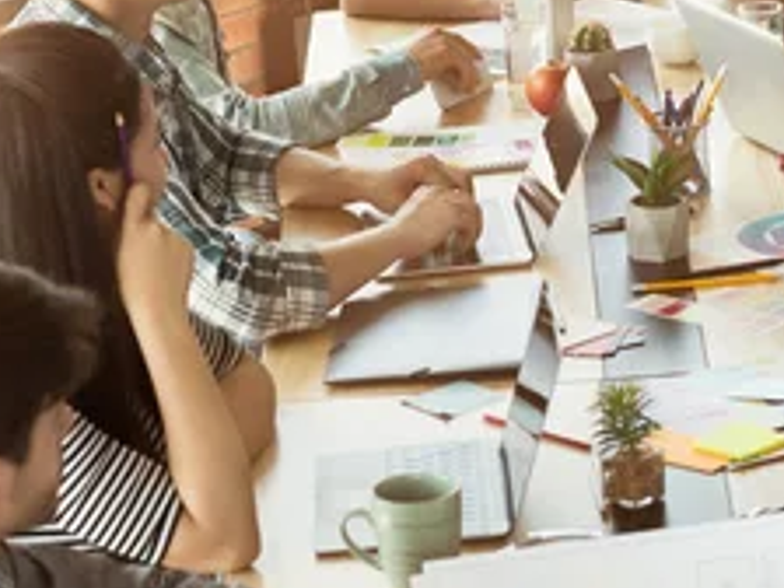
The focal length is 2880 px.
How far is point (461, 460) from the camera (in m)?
3.271
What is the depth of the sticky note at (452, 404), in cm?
351.4
